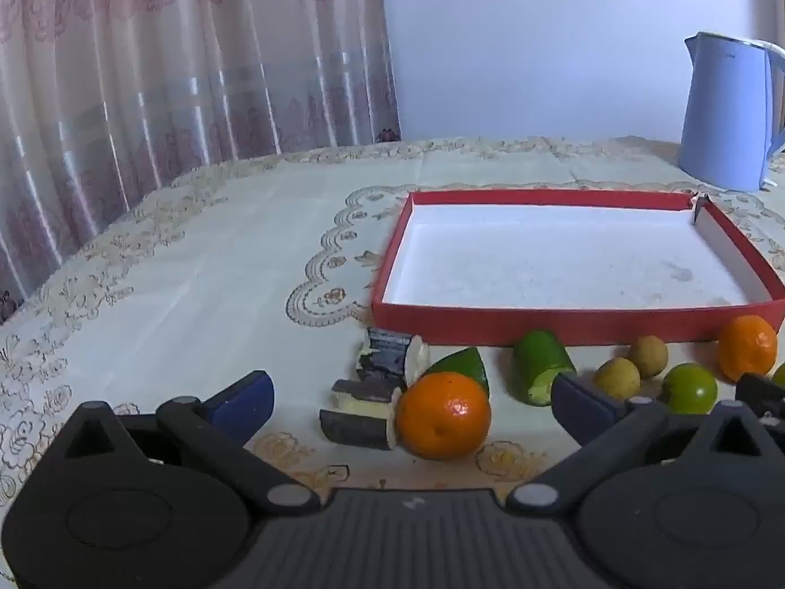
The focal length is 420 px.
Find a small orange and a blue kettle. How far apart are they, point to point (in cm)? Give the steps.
Small orange: at (445, 412), depth ≈ 18.1 cm
Blue kettle: at (727, 147), depth ≈ 45.9 cm
Offset across the image ≈ 49.5 cm
Depth offset = 45.9 - 18.1 = 27.8 cm
Straight-line distance = √(offset across the image² + depth offset²) = √(49.5² + 27.8²) = 56.8 cm
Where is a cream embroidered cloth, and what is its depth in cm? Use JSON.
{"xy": [241, 267], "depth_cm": 38.1}
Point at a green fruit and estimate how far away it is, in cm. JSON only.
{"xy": [689, 389], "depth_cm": 18.3}
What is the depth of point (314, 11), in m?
1.031
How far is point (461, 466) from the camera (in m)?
0.190
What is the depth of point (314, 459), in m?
0.199
